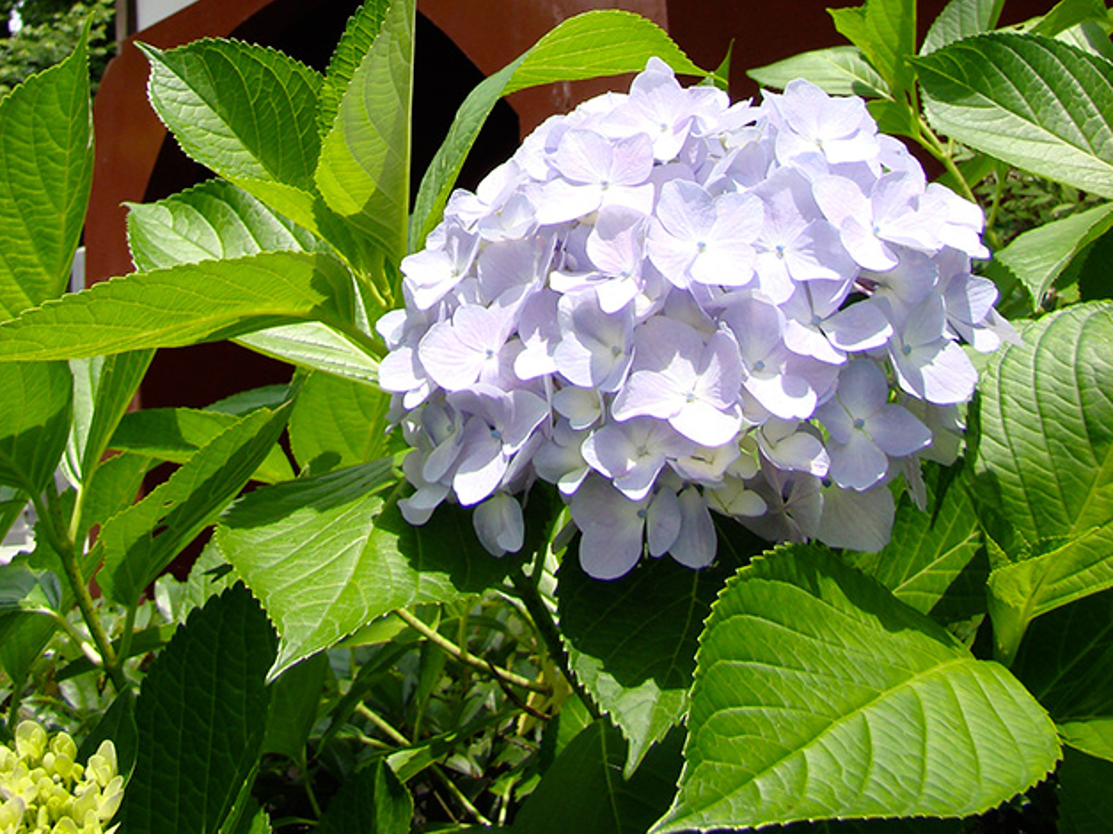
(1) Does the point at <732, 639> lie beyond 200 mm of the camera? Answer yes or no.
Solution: Yes
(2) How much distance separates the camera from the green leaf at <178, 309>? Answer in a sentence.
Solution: It's about 471 mm away.
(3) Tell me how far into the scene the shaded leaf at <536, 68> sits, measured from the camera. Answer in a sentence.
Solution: It's roughly 524 mm from the lens.
